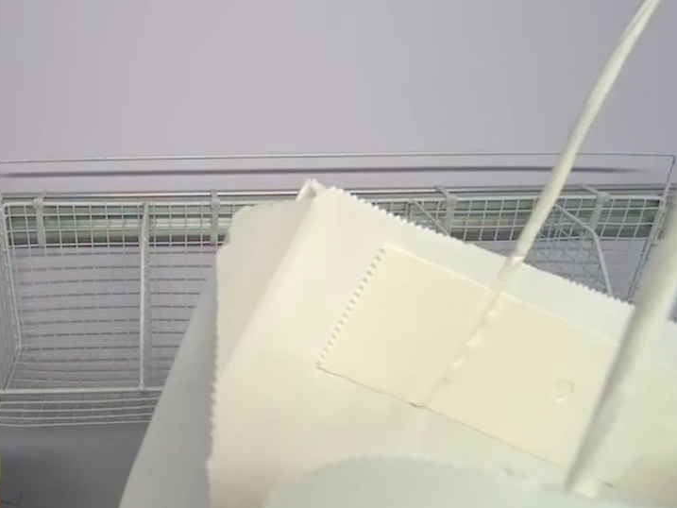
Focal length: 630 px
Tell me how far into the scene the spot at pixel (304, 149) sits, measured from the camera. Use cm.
54.9
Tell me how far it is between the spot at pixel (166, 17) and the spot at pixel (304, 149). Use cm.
15.1
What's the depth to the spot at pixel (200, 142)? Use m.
0.529
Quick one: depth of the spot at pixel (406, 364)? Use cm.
25.2
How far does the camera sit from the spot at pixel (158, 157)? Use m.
0.484
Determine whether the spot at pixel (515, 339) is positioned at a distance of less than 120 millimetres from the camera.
no
